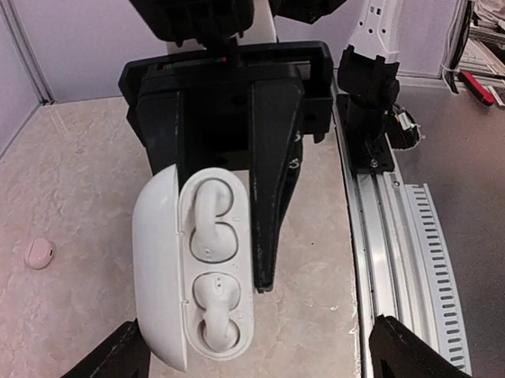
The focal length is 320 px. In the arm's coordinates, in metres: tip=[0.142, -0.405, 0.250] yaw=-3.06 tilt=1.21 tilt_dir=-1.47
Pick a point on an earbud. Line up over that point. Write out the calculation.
Earbud: pixel (216, 290)
Spot straight below the gripper: (258, 337)
Error right in the picture: about -0.012 m
Error up in the picture: about 0.012 m
Picture right, in the arm's axes = (cos(yaw), sin(yaw)) = (cos(-3.06), sin(-3.06)) = (-0.997, -0.082)
Picture up, in the arm's axes = (-sin(yaw), cos(yaw)) = (0.082, -0.997)
Move = error right * picture right + error up * picture up = -0.012 * (-0.997, -0.082) + 0.012 * (0.082, -0.997) = (0.013, -0.011) m
Target = tip + move = (0.142, -0.405) + (0.013, -0.011) = (0.155, -0.416) m
Distance to move = sqrt(0.013^2 + (-0.011)^2) = 0.017 m
Already lined up (within 0.02 m)? 0.017 < 0.02, so yes
